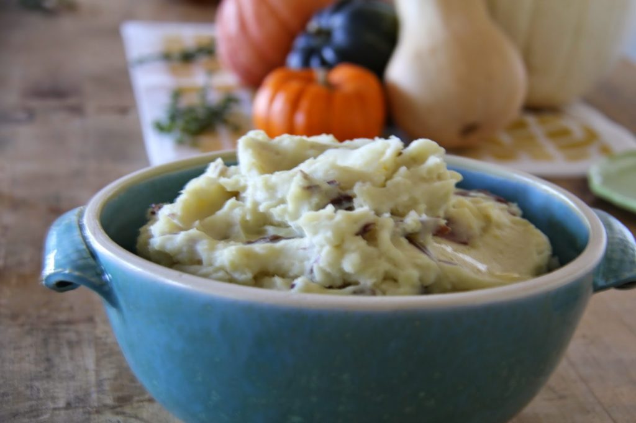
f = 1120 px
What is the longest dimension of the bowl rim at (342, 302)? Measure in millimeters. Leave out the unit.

184

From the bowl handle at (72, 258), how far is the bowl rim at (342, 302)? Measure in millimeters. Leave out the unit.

104

